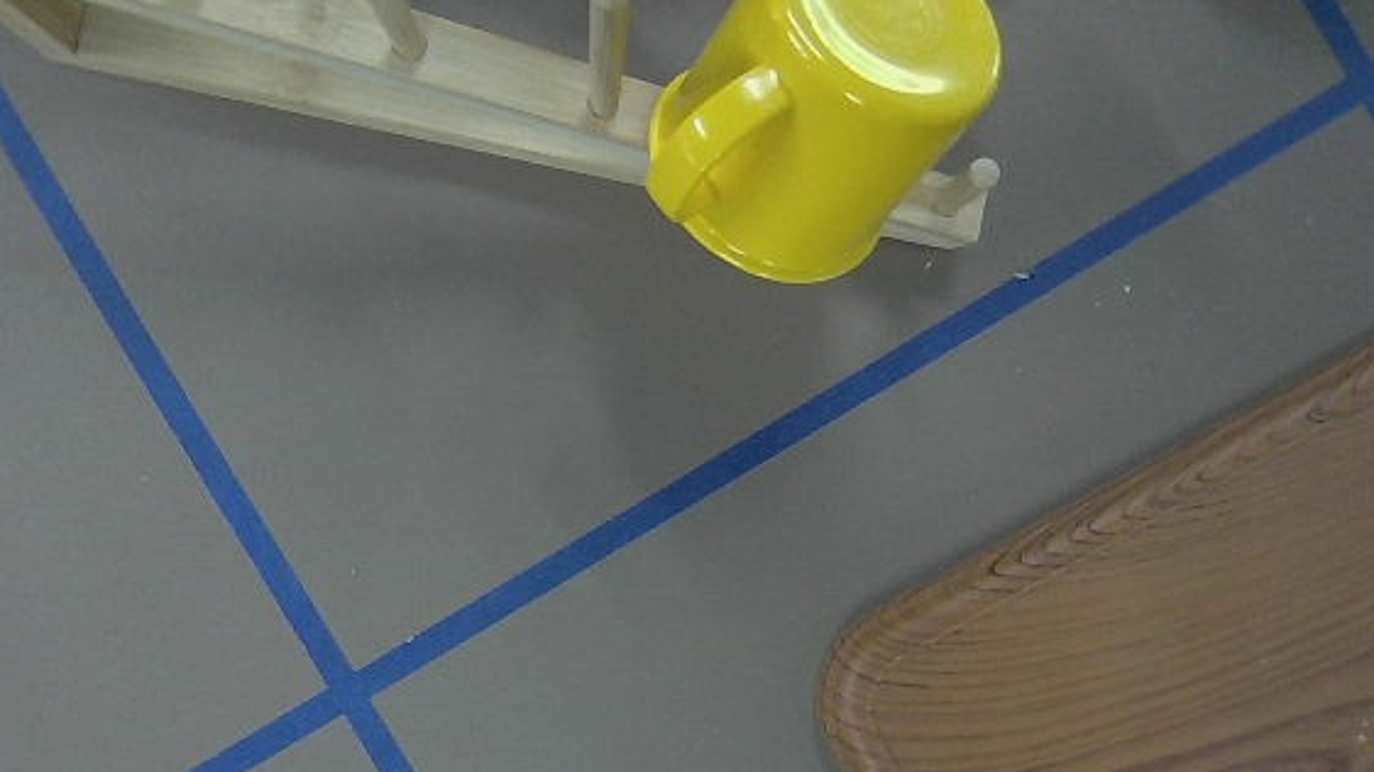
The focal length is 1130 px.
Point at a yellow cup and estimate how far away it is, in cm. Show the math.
Position in the image: (854, 59)
Edges: (725, 21), (921, 175)
Size in the image = √((921 - 725)² + (175 - 21)²) = 249 px
True size ≈ 6.2 cm
Distance = focal length · true size / size in the image = 1130 · 6.2 / 249 = 28.1 cm
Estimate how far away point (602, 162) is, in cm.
35.8
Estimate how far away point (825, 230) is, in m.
0.302
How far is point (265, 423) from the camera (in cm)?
37.7
